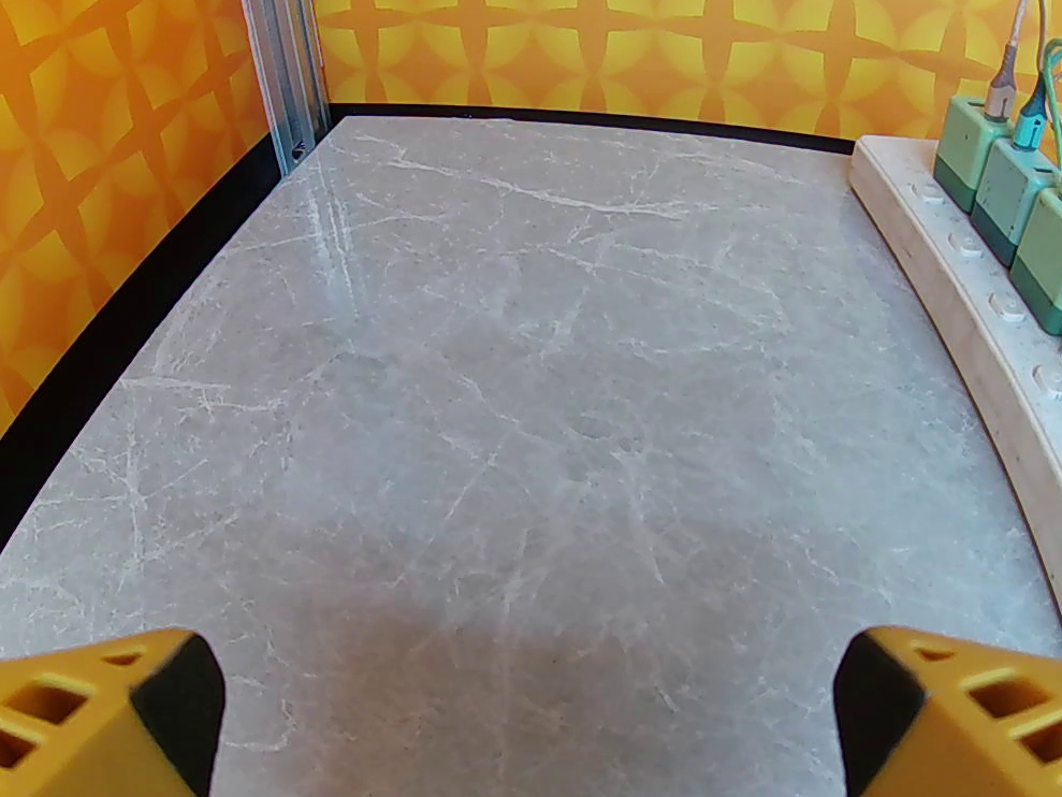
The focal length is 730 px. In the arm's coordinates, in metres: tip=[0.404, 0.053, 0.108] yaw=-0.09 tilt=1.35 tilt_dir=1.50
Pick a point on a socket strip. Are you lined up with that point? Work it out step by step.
Socket strip: pixel (1042, 432)
Where the gripper would land, going straight down: (505, 785)
Offset right in the image ≈ 0.186 m
Offset up in the image ≈ 0.071 m
Image right, in the arm's axes = (cos(yaw), sin(yaw)) = (cos(-0.09), sin(-0.09)) = (0.996, -0.090)
Image up, in the arm's axes = (-sin(yaw), cos(yaw)) = (0.090, 0.996)
Move = offset right × image right + offset up × image up = 0.186 × (0.996, -0.090) + 0.071 × (0.090, 0.996) = (0.192, 0.054) m
Goal = tip + move = (0.404, 0.053) + (0.192, 0.054) = (0.596, 0.107) m
Length of the move = √(0.192² + 0.054²) = 0.199 m
Lined up (within 0.02 m)? 0.199 ≥ 0.02, so no
